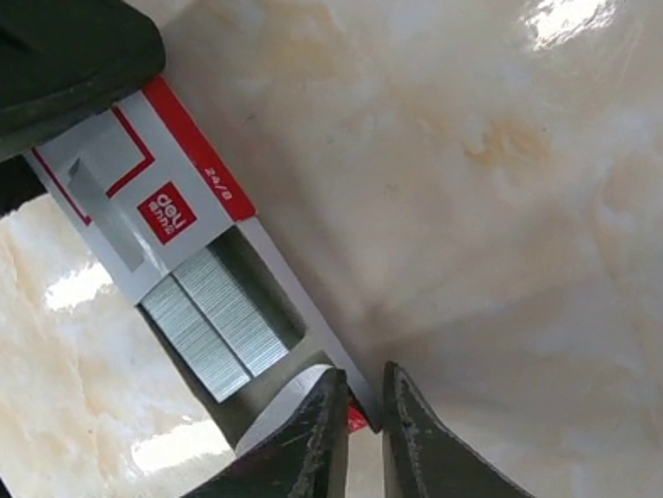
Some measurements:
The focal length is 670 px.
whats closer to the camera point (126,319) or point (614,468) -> Point (614,468)
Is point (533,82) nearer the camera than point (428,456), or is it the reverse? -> Point (428,456)
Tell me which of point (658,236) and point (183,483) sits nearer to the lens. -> Point (658,236)
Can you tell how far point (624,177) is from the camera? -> 11.6 cm
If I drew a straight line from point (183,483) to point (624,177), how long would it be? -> 14.7 cm
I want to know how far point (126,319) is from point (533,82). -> 12.3 cm
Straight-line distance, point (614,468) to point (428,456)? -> 6.3 cm
